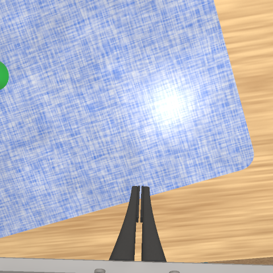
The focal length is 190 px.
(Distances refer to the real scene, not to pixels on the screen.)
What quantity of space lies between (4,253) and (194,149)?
26.0cm

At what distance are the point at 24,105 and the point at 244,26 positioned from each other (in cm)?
24.4

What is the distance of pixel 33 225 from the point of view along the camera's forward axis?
0.737ft

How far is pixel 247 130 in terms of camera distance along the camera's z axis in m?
0.189

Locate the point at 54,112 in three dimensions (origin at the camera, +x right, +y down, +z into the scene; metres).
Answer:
(-0.088, -0.026, 0.207)

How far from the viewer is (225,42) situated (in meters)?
0.184

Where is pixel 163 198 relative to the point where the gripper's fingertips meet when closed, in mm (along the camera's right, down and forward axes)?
(28, 33, 75)

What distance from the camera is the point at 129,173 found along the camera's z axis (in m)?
0.206

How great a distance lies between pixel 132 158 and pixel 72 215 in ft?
0.316

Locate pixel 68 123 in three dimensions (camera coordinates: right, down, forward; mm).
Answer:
(-74, -14, 207)

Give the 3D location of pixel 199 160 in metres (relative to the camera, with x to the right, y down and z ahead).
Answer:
(0.068, 0.025, 0.197)

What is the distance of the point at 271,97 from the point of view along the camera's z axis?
0.185 m

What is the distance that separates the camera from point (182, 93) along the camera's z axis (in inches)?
7.55

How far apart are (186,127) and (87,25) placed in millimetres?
147

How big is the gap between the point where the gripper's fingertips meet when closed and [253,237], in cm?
16.4

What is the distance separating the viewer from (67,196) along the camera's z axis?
217 millimetres

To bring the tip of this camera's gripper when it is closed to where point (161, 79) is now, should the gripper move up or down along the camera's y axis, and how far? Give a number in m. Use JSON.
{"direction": "up", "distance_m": 0.096}

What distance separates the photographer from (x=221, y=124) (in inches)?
7.52

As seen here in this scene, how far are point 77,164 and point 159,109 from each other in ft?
0.359

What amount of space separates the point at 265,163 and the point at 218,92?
92mm

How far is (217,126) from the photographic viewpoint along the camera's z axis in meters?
0.192
